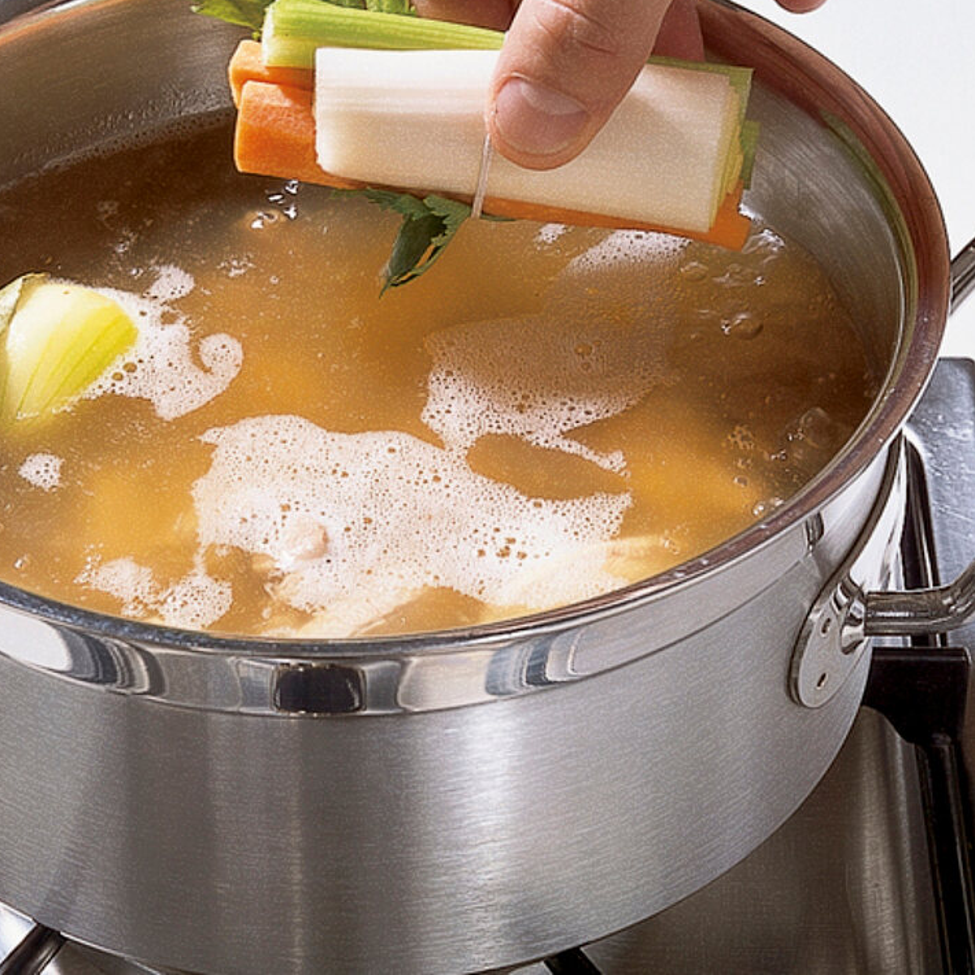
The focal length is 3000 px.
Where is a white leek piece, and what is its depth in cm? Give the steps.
Location: (449, 135)
Opposite edges: (316, 111), (742, 157)
Apparent size = √((742 − 316)² + (157 − 111)²) = 428 px
True size ≈ 8.8 cm
Distance from the camera = focal length × true size / apparent size = 3000 × 8.8 / 428 = 61.7 cm
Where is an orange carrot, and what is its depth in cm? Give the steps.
Location: (297, 155)
Opposite edges: (238, 124), (744, 241)
Apparent size = √((744 − 238)² + (241 − 124)²) = 519 px
True size ≈ 11.0 cm
Distance from the camera = focal length × true size / apparent size = 3000 × 11.0 / 519 = 63.6 cm
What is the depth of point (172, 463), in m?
0.616
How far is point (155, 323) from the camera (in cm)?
65.4
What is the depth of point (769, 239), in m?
0.674
